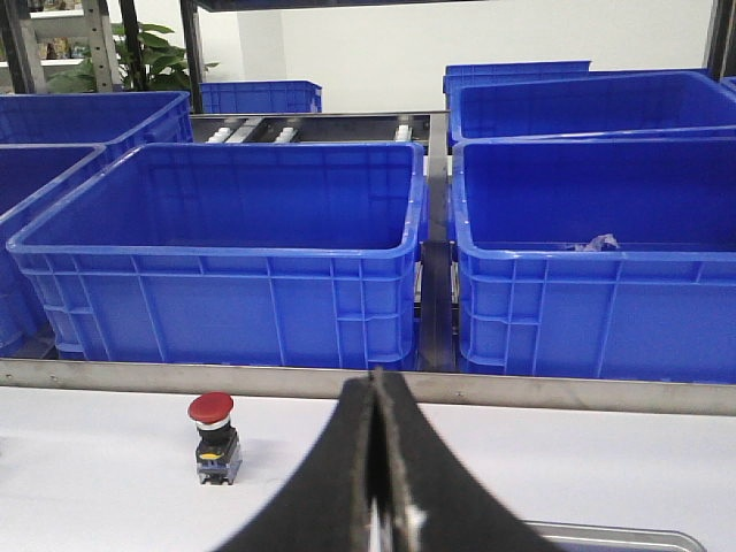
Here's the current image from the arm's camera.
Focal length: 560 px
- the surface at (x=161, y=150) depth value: 832 mm
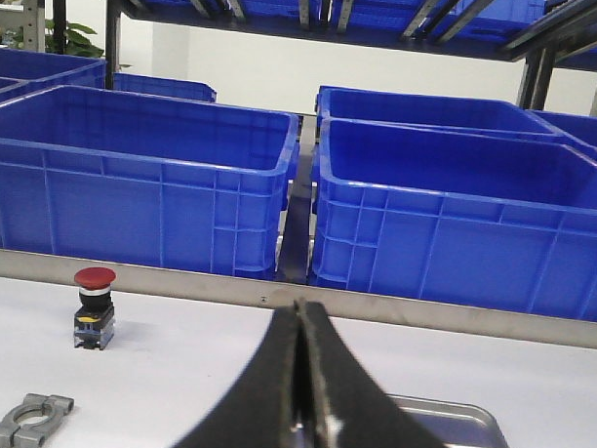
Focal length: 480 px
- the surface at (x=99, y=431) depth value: 387 mm
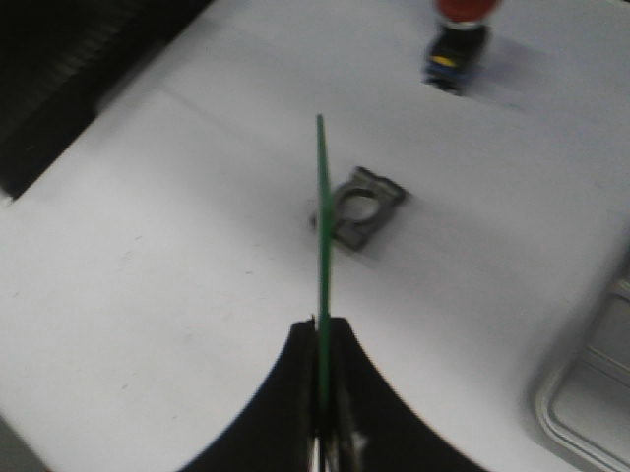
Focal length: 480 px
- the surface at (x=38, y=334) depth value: 335 mm
